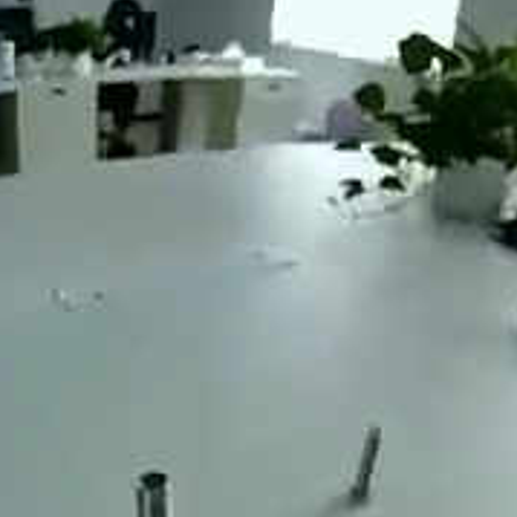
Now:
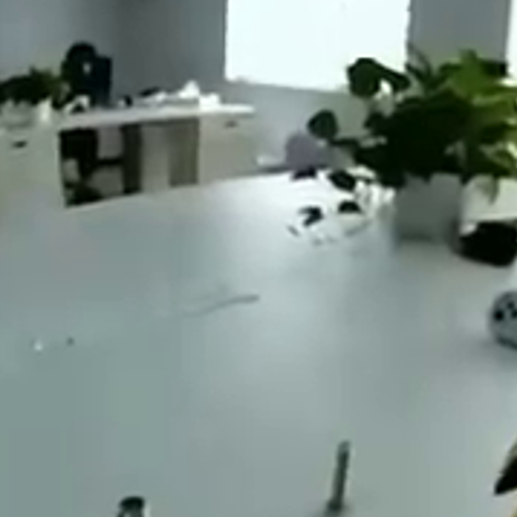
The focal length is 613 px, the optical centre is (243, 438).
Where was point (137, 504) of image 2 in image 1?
[158, 480]
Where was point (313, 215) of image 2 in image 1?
[353, 188]
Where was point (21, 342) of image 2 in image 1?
[47, 298]
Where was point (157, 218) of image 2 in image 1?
[192, 179]
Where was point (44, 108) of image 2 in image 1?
[85, 59]
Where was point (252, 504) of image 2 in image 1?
[274, 485]
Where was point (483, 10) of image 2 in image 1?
out of view
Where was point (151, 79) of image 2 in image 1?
[194, 37]
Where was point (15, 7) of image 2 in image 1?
out of view
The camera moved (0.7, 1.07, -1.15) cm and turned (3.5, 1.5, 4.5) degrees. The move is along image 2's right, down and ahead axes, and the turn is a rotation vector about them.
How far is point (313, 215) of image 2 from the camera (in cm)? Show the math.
In image 1: (353, 188)
Lens distortion: too large to triangulate
Depth ≈ 88.3 cm
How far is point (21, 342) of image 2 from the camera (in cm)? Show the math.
In image 1: (47, 298)
Lens distortion: too large to triangulate
Depth ≈ 63.5 cm
